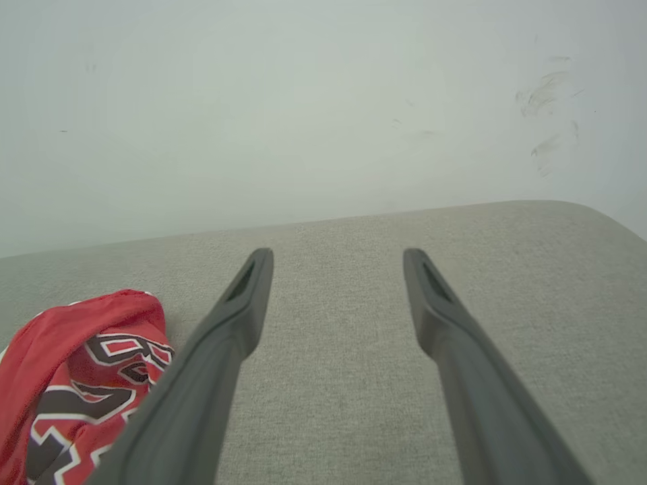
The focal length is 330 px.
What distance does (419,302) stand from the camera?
3.45 inches

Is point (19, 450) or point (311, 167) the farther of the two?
point (311, 167)

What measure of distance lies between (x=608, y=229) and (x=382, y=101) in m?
0.364

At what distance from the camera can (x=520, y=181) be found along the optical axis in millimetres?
587

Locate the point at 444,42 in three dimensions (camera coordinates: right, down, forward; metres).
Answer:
(0.184, -0.307, 0.486)

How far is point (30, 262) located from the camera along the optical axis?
0.509 meters

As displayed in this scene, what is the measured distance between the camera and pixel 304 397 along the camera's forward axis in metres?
0.235

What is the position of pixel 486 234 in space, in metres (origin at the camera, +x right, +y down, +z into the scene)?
(0.191, -0.009, 0.378)

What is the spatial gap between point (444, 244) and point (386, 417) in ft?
0.703

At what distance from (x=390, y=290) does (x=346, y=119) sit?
350 millimetres

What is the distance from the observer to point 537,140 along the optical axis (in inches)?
21.61

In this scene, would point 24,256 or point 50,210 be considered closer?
point 24,256

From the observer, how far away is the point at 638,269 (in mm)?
303

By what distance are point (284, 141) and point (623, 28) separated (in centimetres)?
56.0

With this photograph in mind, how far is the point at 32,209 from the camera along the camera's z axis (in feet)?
2.212

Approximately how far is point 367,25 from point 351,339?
18.14 inches

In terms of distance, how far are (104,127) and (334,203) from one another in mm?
430

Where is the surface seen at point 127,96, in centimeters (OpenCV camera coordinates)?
(-33.0, -24.6, 55.2)

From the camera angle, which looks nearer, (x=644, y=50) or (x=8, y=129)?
(x=644, y=50)

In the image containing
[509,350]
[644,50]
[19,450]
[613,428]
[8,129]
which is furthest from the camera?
[8,129]

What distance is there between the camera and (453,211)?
1.480ft

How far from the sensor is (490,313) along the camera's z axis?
27.5cm

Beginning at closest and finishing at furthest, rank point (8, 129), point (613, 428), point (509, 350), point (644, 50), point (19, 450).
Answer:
point (19, 450), point (613, 428), point (509, 350), point (644, 50), point (8, 129)
